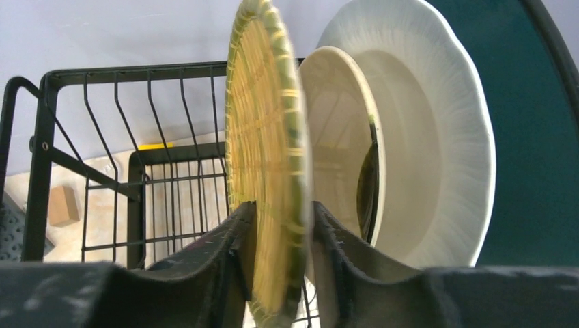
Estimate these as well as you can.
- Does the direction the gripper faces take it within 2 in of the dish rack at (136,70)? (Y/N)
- N
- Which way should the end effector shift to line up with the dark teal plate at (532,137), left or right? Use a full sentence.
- To line up with the dark teal plate at (532,137), the gripper must shift right.
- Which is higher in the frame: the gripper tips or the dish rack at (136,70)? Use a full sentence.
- The dish rack at (136,70) is higher in the frame.
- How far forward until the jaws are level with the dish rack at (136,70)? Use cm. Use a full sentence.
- The forward offset of the dish rack at (136,70) from the gripper's fingertips along the gripper's axis is 12 cm.
